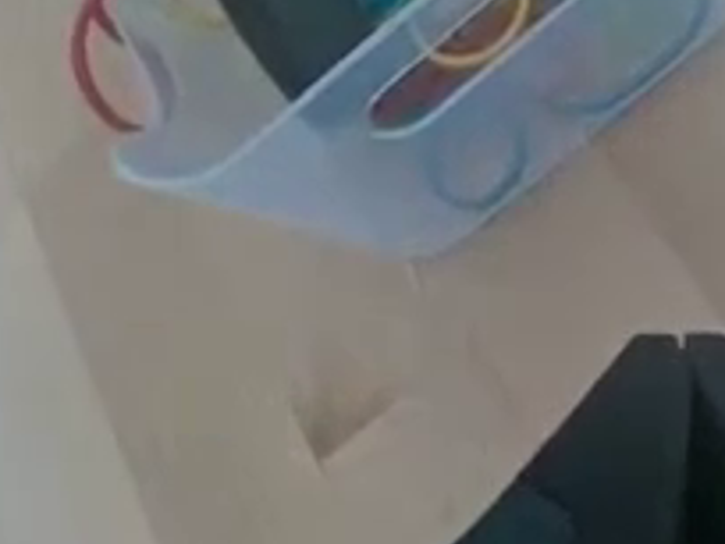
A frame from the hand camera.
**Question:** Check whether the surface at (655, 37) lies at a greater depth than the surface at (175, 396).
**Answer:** No.

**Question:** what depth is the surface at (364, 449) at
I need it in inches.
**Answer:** 10.5

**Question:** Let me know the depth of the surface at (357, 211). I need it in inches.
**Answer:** 9.7

